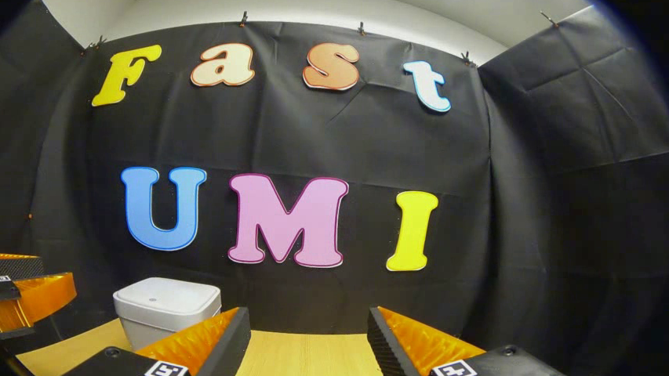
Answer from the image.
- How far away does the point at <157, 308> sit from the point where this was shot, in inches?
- 11.6 in
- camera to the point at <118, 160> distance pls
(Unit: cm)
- 60.2 cm
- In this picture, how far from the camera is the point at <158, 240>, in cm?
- 62.8 cm
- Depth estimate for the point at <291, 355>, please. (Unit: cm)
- 58.2 cm
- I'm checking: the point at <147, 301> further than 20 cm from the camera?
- Yes
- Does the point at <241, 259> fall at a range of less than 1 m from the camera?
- Yes
